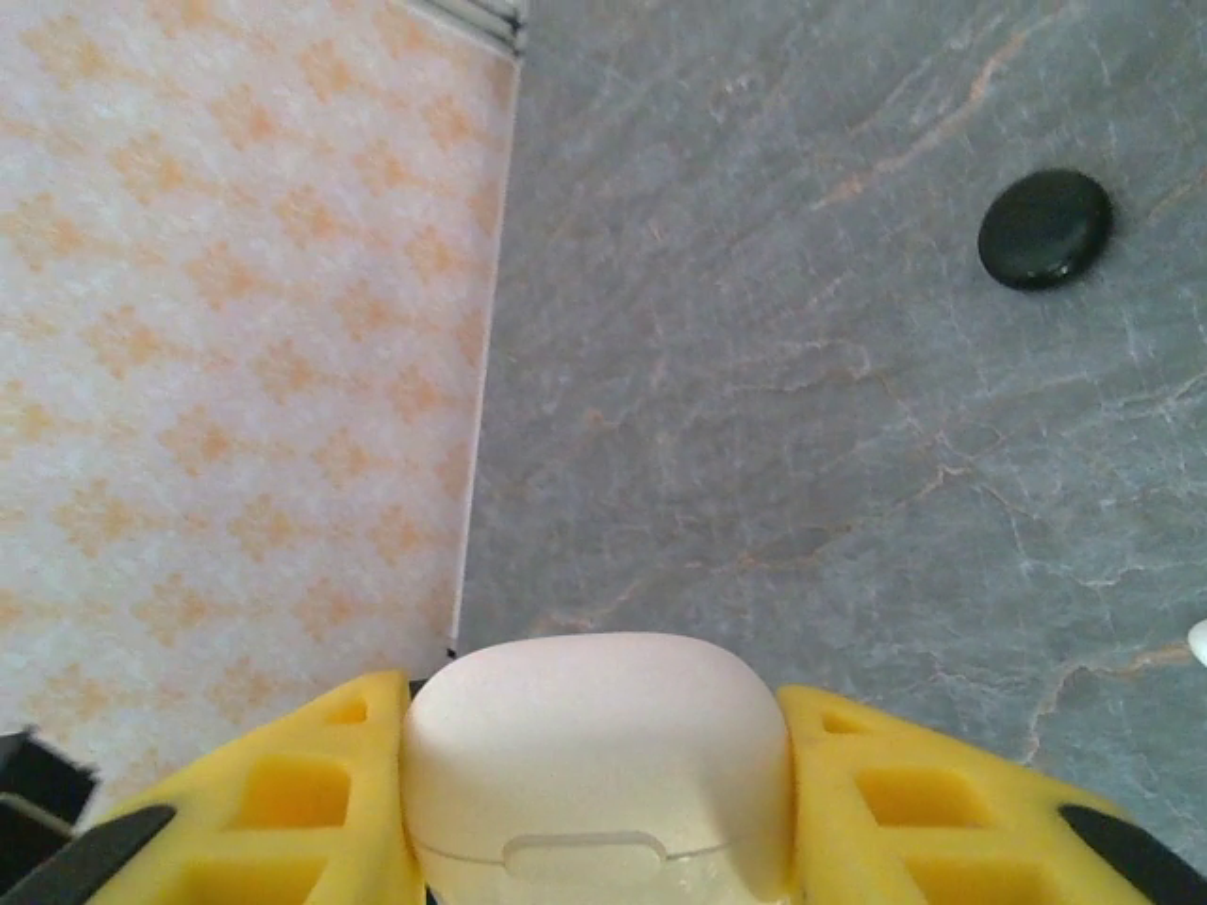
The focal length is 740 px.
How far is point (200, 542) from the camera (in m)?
0.622
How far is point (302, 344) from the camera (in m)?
0.672
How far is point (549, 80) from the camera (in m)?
0.662
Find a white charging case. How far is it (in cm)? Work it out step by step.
Pixel: (585, 768)
Edge pixels: (402, 769), (791, 769)
Apparent size = 791 - 402 = 389 px
Actual size ≈ 3.9 cm
Distance = focal length * actual size / apparent size = 740 * 3.9 / 389 = 7.4 cm
